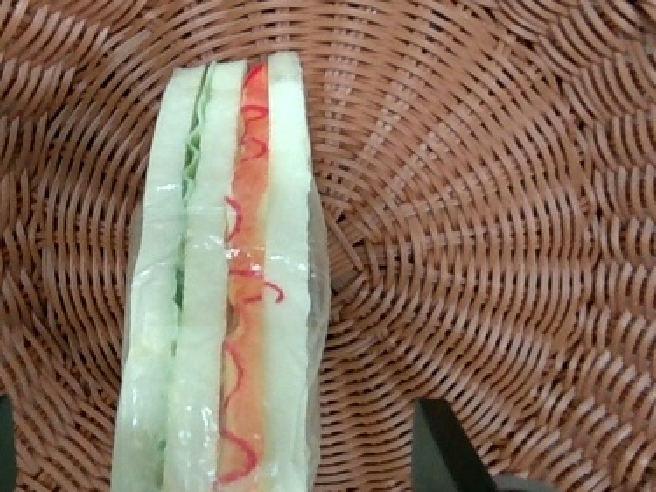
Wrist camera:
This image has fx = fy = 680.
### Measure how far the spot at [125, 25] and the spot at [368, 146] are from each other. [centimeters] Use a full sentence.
A straight line from the spot at [125, 25] to the spot at [368, 146] would be 10.0 centimeters long.

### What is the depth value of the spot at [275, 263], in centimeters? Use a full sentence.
The spot at [275, 263] appears at a camera distance of 18.7 centimeters.

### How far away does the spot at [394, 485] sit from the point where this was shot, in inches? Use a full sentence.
Measured from the camera, the spot at [394, 485] is 11.5 inches away.

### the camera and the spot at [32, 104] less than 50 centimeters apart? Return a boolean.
true

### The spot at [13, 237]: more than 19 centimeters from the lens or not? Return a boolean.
true

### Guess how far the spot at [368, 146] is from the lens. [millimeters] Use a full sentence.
The estimated depth of the spot at [368, 146] from the camera is 252 millimeters.

